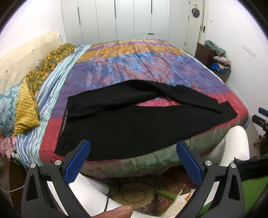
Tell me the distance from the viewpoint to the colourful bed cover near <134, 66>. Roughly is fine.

70 centimetres.

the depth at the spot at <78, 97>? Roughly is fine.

50 centimetres.

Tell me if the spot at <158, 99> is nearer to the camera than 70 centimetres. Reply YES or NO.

YES.

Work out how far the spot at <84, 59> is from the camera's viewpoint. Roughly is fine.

89 centimetres.

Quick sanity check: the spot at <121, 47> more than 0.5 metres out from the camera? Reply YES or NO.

YES.

